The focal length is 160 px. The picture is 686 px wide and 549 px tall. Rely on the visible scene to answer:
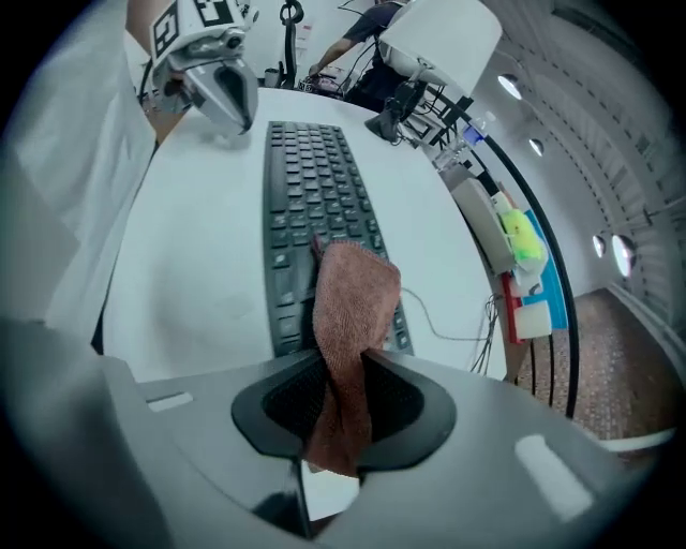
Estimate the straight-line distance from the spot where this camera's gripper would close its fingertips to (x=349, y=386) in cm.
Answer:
3.0

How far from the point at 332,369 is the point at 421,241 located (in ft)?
0.703

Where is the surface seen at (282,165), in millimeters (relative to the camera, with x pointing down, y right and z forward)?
(-126, -74, 165)

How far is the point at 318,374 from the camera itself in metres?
0.095

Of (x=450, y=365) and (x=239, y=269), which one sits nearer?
(x=239, y=269)

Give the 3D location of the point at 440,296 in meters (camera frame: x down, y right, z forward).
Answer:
(0.036, 0.136, 0.210)

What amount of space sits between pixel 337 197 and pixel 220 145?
7.65 inches

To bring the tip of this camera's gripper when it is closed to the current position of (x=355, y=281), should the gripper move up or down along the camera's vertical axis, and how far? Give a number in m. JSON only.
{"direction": "up", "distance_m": 0.046}

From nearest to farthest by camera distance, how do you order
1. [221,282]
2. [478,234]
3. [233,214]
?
[221,282] → [233,214] → [478,234]

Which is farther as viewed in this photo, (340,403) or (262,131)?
(262,131)

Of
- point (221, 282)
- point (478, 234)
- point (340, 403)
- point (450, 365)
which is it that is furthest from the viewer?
point (478, 234)

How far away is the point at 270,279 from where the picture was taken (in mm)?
125

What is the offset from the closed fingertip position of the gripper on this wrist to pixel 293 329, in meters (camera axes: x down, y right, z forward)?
(-0.008, -0.033, 0.012)

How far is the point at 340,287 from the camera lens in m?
0.109

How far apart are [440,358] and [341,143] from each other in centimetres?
33.9

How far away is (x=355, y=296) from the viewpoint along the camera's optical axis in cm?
10.8

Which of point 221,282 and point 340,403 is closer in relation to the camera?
point 340,403

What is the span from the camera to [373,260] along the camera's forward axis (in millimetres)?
119

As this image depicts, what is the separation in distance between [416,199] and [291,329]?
288 mm

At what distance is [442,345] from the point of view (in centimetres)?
18.6

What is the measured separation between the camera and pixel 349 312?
105 millimetres

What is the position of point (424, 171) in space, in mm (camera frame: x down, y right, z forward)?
(-247, 198, 336)

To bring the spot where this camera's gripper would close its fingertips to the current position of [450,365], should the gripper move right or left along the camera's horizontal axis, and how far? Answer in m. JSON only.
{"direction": "right", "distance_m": 0.154}

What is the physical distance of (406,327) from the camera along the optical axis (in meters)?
0.150

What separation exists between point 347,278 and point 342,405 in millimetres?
94

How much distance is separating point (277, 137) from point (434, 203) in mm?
305

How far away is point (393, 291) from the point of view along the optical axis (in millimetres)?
122
